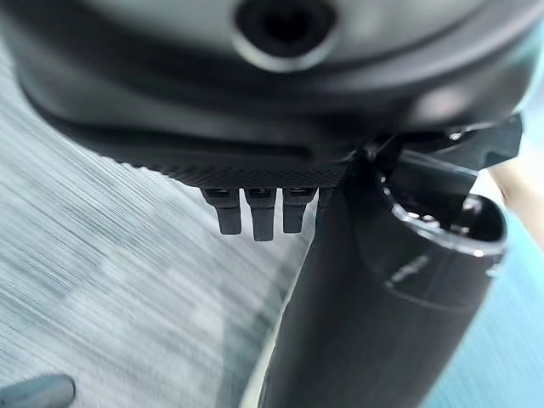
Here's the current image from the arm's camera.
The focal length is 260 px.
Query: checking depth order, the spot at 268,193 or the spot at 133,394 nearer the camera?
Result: spot at 268,193
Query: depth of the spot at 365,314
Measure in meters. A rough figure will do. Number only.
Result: 0.07
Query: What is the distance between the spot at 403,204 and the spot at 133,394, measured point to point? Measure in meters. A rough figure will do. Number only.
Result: 0.64
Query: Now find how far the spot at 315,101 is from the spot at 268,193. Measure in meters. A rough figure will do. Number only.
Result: 0.09
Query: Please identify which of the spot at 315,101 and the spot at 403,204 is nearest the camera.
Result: spot at 315,101
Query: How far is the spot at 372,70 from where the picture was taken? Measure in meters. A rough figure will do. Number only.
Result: 0.05
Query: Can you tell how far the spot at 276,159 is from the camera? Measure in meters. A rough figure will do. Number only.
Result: 0.07
